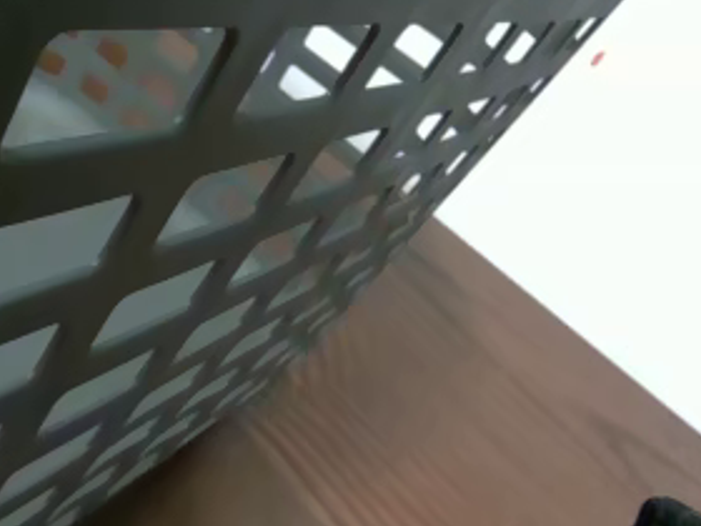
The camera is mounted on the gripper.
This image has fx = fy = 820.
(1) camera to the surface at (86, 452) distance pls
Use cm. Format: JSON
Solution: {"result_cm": 18.6}
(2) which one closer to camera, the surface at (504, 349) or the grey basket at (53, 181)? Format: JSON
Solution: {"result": "grey basket at (53, 181)"}
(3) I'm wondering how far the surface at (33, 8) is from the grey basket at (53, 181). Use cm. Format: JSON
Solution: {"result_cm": 2.5}
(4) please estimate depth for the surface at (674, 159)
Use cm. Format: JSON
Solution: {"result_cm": 59.5}
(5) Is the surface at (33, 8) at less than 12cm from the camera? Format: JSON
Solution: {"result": true}
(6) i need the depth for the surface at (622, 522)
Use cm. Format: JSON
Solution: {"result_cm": 47.5}
